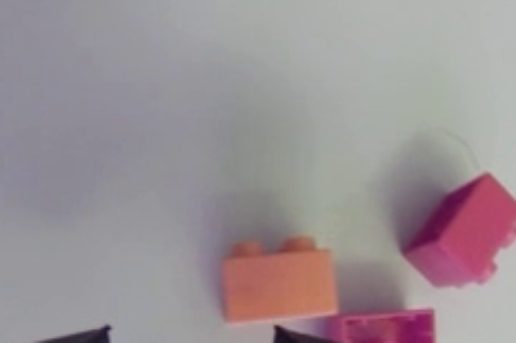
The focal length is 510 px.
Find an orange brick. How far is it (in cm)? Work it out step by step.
Pixel: (279, 286)
Endpoints: (222, 283), (333, 274)
Size in the image = sqrt((333 - 222)^2 + (283 - 274)^2) = 111 px
Real size: about 3.2 cm
Depth = focal length * real size / size in the image = 510 * 3.2 / 111 = 14.7 cm
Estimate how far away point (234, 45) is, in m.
0.191
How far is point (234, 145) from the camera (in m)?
0.182
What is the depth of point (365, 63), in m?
0.188
